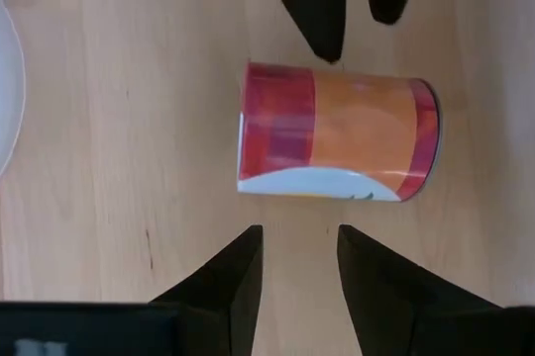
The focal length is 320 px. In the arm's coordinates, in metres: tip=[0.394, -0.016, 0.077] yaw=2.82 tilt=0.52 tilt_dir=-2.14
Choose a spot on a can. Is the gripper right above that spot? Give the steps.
Can: pixel (336, 130)
Where the gripper would land: (268, 235)
Error right in the image ≈ 0.020 m
Error up in the image ≈ 0.044 m
Image right, in the arm's axes = (cos(yaw), sin(yaw)) = (cos(2.82), sin(2.82)) = (-0.949, 0.316)
Image up, in the arm's axes = (-sin(yaw), cos(yaw)) = (-0.316, -0.949)
Move = error right × image right + error up × image up = 0.020 × (-0.949, 0.316) + 0.044 × (-0.316, -0.949) = (-0.033, -0.035) m
Goal = tip + move = (0.394, -0.016) + (-0.033, -0.035) = (0.361, -0.051) m
Length of the move = √((-0.033)² + (-0.035)²) = 0.048 m
Lined up (within 0.02 m)? 0.048 ≥ 0.02, so no
